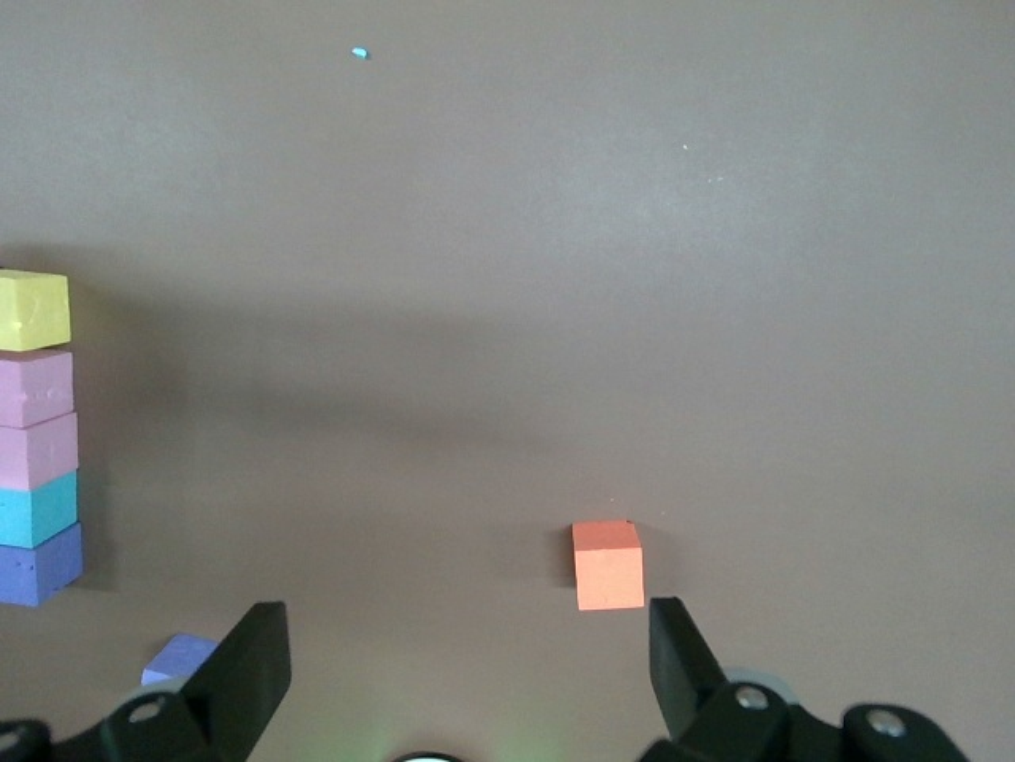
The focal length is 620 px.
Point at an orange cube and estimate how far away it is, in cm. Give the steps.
Pixel: (608, 546)
Edge pixels: (606, 521), (611, 608)
Span in pixels = sqrt((611 - 606)^2 + (608 - 521)^2) = 87 px
Actual span ≈ 7.9 cm
Depth = focal length * actual span / span in pixels = 620 * 7.9 / 87 = 56.3 cm
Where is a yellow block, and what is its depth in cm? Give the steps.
Pixel: (34, 297)
Edge pixels: (34, 273), (34, 348)
Span in pixels = 348 - 273 = 75 px
Actual span ≈ 6.6 cm
Depth = focal length * actual span / span in pixels = 620 * 6.6 / 75 = 54.6 cm
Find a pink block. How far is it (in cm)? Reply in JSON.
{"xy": [37, 453], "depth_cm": 56.2}
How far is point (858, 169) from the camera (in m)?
0.518
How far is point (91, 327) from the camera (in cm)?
58.3
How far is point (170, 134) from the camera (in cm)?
54.0
